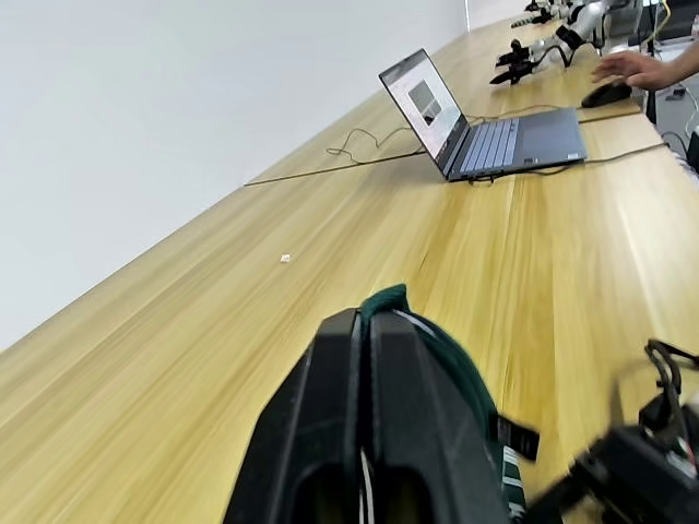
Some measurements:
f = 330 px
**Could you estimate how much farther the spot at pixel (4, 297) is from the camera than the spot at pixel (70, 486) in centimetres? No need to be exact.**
It's 25 cm deeper.

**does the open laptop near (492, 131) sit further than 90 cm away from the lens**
no

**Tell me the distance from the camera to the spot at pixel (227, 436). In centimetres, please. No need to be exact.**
Its depth is about 32 cm.

